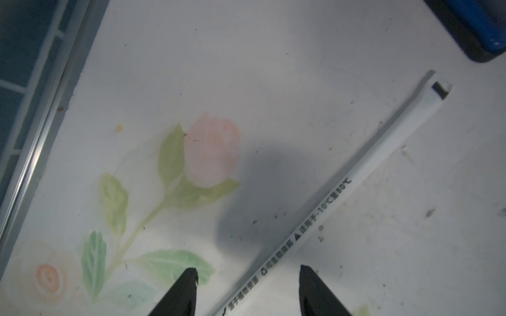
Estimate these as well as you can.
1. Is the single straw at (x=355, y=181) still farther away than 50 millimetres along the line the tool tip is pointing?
no
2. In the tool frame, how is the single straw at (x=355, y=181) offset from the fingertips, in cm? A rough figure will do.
right: 7 centimetres; up: 3 centimetres; forward: 3 centimetres
